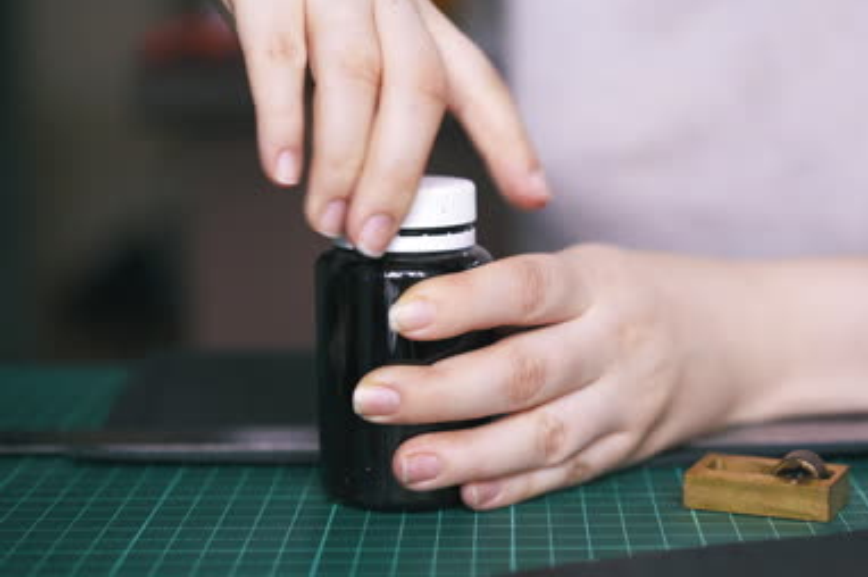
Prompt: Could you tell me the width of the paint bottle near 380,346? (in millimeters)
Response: 53 mm

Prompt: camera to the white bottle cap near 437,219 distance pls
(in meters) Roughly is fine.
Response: 0.60 m

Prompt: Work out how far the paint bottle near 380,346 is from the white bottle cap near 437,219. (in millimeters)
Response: 44 mm

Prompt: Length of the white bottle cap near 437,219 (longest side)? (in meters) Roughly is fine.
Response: 0.05 m

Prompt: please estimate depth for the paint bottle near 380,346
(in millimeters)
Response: 601 mm

